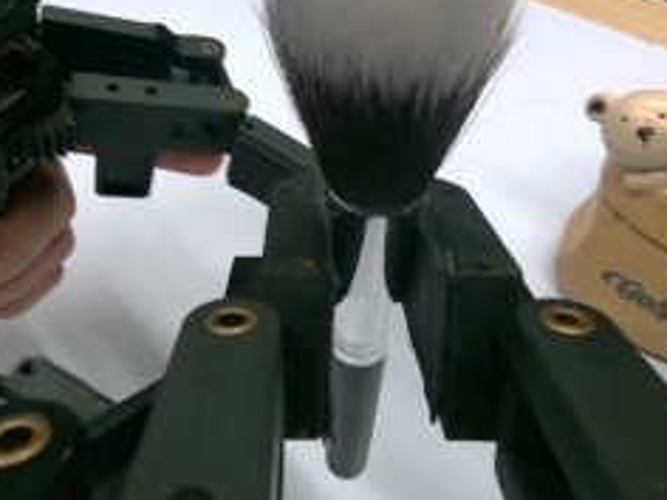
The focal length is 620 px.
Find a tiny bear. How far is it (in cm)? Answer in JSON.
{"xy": [651, 122], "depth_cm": 18.2}
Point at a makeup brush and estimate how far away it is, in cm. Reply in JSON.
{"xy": [391, 1], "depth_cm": 6.5}
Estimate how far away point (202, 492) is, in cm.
4.8
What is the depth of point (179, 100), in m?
0.17
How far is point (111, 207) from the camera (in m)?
0.32
